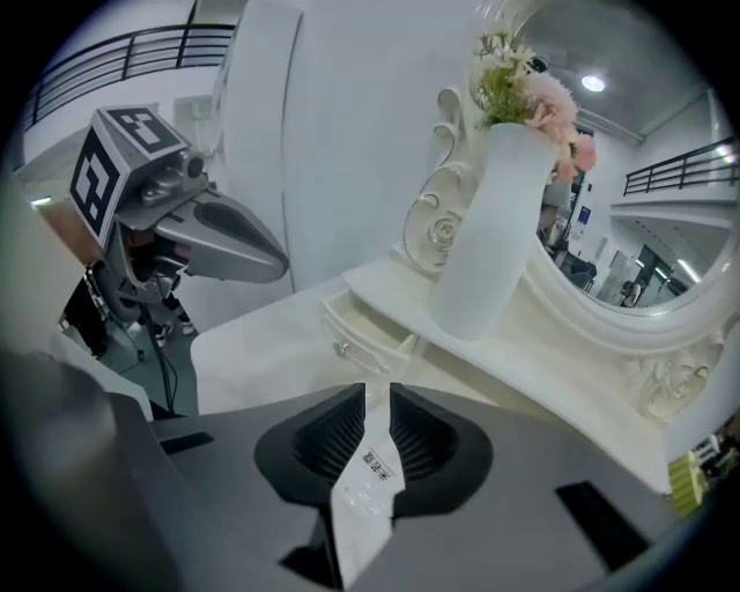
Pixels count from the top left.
The picture puts the spot at [353, 241] at a depth of 49.5 cm.
Given the spot at [496, 361] and the spot at [501, 227], the farther one from the lens is the spot at [496, 361].
Of the spot at [228, 339] and the spot at [333, 154], the one sitting further away is the spot at [333, 154].
The distance from the camera to the spot at [504, 378] is 16.9 cm.
The camera sees the spot at [479, 303] at a depth of 18.0 cm.
